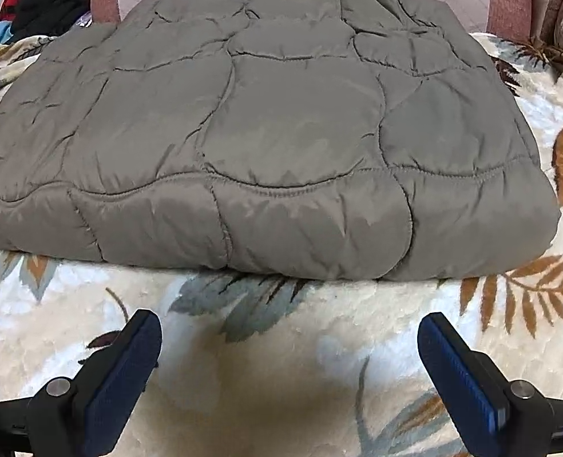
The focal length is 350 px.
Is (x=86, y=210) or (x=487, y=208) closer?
(x=487, y=208)

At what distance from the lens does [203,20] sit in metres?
0.263

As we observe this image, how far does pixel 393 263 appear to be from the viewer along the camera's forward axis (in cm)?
19.4

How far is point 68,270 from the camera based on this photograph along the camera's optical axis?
0.263 m

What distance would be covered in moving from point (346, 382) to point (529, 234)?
14.2 cm

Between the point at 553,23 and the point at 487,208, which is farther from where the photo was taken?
the point at 553,23

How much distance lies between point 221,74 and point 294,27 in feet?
0.296

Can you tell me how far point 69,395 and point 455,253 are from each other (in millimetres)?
192

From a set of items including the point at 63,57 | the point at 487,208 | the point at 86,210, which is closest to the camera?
the point at 487,208

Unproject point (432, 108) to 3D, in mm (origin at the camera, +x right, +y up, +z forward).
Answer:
(94, 75, 197)

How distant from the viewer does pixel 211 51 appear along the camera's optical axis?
0.232m

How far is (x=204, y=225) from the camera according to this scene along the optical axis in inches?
7.44

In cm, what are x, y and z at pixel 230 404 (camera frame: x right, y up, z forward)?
(-3.1, -10.7, 19.3)

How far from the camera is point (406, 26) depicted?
0.868 ft

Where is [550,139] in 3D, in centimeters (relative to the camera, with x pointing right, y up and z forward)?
(29.0, 9.3, 28.9)

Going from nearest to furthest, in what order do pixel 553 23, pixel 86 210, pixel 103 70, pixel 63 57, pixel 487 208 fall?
pixel 487 208
pixel 86 210
pixel 103 70
pixel 63 57
pixel 553 23

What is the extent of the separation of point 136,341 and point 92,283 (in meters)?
0.196

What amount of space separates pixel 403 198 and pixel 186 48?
0.192m

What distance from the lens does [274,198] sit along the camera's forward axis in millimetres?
176

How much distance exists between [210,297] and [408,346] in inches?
5.39

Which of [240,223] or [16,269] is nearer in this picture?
[240,223]

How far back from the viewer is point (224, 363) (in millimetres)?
210

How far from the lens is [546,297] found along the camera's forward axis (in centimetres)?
20.1
